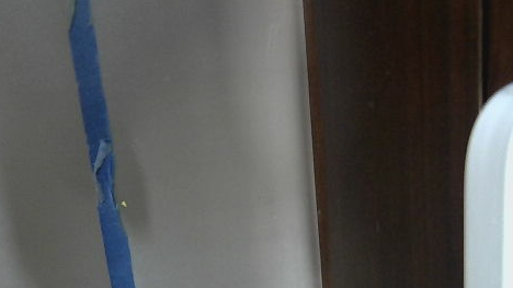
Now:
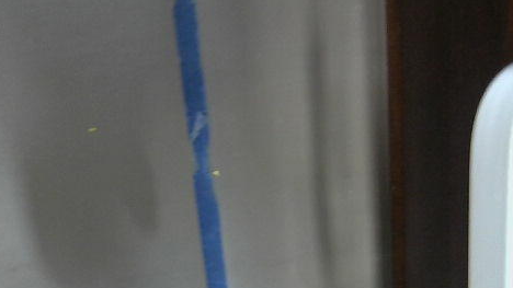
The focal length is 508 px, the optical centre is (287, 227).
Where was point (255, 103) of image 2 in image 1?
[165, 129]
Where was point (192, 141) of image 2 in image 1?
[95, 171]
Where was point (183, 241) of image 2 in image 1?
[89, 277]
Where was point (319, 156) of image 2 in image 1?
[238, 182]
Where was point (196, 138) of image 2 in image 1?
[100, 168]
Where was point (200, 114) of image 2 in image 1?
[102, 142]
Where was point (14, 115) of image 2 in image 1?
out of view
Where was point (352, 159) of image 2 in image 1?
[274, 184]
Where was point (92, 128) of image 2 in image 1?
out of view
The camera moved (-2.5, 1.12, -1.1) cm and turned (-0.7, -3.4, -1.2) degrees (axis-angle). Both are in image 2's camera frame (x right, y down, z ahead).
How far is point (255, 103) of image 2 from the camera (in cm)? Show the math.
Same point in image 1: (165, 129)
Lens distortion: small
Corrected for the turn = (165, 129) rotated by (0.7, 3.4, 1.2) degrees = (198, 122)
Parallax in x = 198 − 255 = -57 px
Pixels from centre = 198 − 287 = -89 px
Depth = (focal length × move right − pixels from centre × move ahead) ÷ parallax = (508 × (-2.5) − (-89) × (-1.1)) ÷ (-57) = (-1270 − 97.9) ÷ (-57) = -1367.9 ÷ (-57) = 24.0 cm
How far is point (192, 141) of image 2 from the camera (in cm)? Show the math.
Same point in image 1: (95, 171)
Lens distortion: small
Corrected for the turn = (95, 171) rotated by (0.7, 3.4, 1.2) degrees = (130, 162)
Parallax in x = 130 − 192 = -62 px
Pixels from centre = 130 − 287 = -157 px
Depth = (focal length × move right − pixels from centre × move ahead) ÷ parallax = (508 × (-2.5) − (-157) × (-1.1)) ÷ (-62) = (-1270 − 172.7) ÷ (-62) = -1442.7 ÷ (-62) = 23.3 cm
